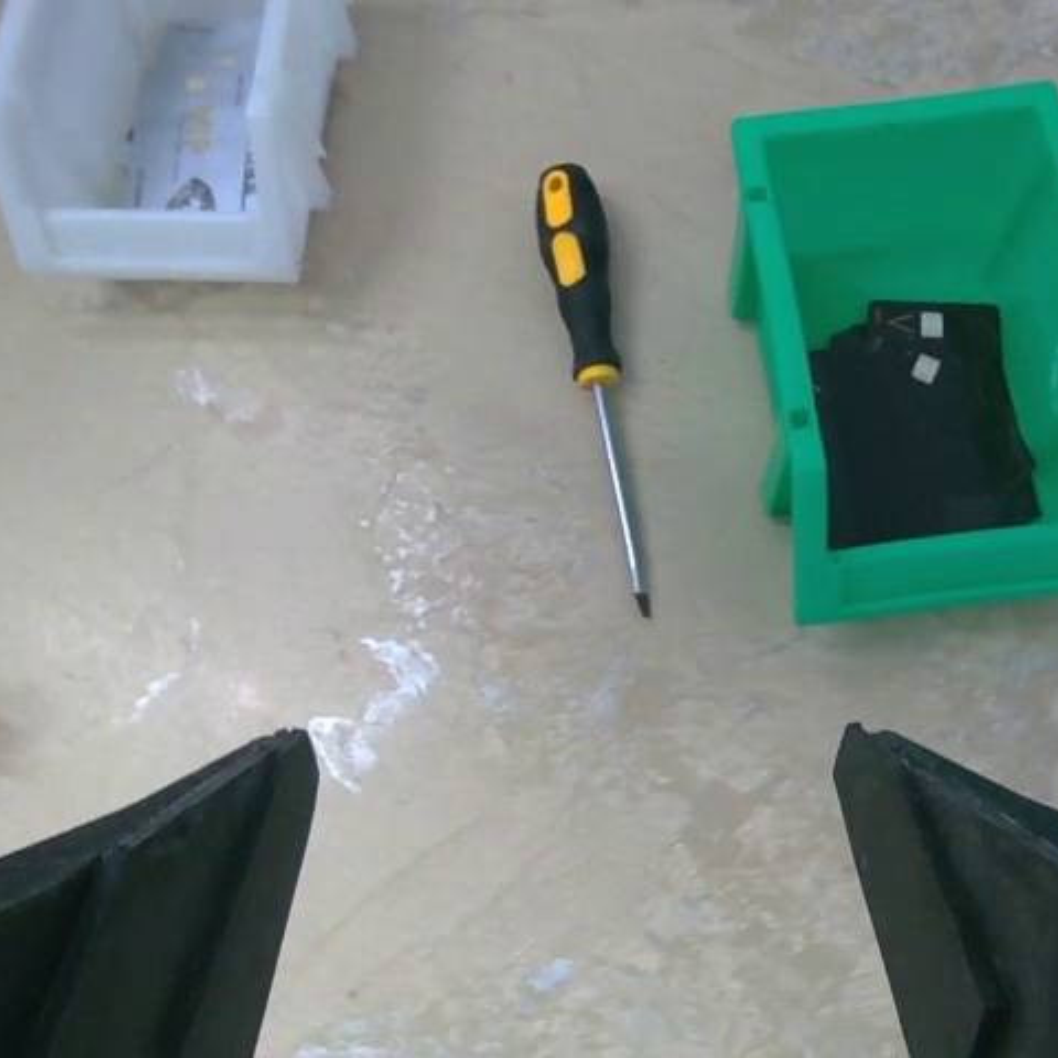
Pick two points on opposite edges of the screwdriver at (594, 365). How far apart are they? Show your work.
Actual size ≈ 18.7 cm
Edges: (561, 164), (633, 596)
Apparent size = √((633 − 561)² + (596 − 164)²) = 438 px
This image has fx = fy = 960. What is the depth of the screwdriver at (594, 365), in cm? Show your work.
Distance = focal length × actual size ÷ apparent size = 960 × 18.7 ÷ 438 = 41.0 cm
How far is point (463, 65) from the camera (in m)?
0.469
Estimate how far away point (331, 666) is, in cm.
37.4
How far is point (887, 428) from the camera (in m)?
0.382
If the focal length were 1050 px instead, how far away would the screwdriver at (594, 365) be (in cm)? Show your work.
Distance = focal length × actual size ÷ apparent size = 1050 × 18.7 ÷ 438 = 44.8 cm
